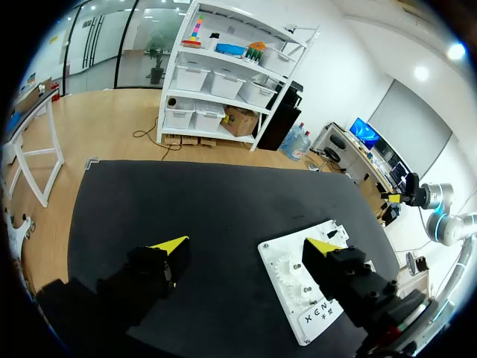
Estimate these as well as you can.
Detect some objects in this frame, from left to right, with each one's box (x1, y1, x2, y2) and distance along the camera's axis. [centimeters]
1. white metal shelf: [162, 120, 255, 144], 159.3 cm
2. white plastic storage bin: [164, 98, 195, 129], 128.8 cm
3. cardboard box: [165, 134, 181, 145], 140.4 cm
4. white metal shelf: [166, 79, 270, 114], 118.2 cm
5. white plastic storage bin: [176, 62, 210, 92], 101.9 cm
6. white metal shelf: [178, 46, 287, 82], 89.0 cm
7. cardboard box: [182, 135, 198, 145], 147.9 cm
8. white plastic storage bin: [195, 101, 226, 132], 137.7 cm
9. cardboard box: [200, 137, 216, 146], 157.3 cm
10. white plastic storage bin: [211, 69, 247, 99], 117.1 cm
11. cardboard box: [221, 106, 259, 136], 153.9 cm
12. white plastic storage bin: [238, 80, 277, 108], 130.5 cm
13. white plastic storage bin: [259, 46, 296, 76], 108.9 cm
14. large plastic water bottle: [279, 122, 304, 151], 199.9 cm
15. large plastic water bottle: [285, 131, 311, 161], 200.5 cm
16. white desk: [313, 123, 399, 192], 249.1 cm
17. computer monitor: [350, 118, 379, 150], 230.5 cm

